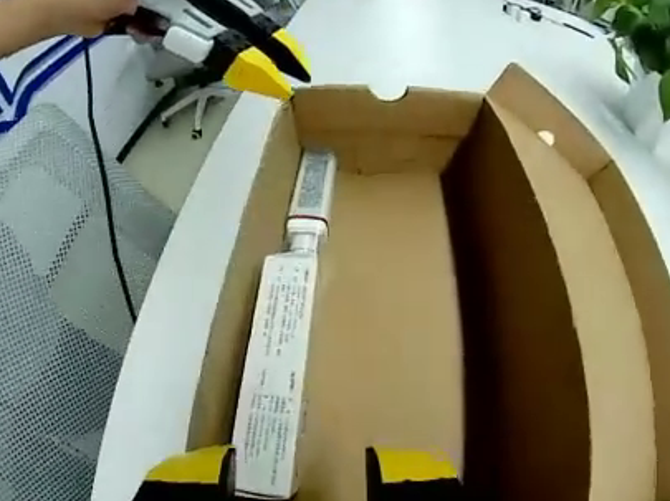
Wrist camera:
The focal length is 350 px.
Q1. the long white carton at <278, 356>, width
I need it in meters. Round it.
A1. 0.03

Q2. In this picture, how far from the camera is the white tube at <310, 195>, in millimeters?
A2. 245

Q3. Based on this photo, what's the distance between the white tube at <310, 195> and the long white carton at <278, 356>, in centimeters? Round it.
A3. 14

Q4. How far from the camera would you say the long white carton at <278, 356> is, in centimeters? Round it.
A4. 15

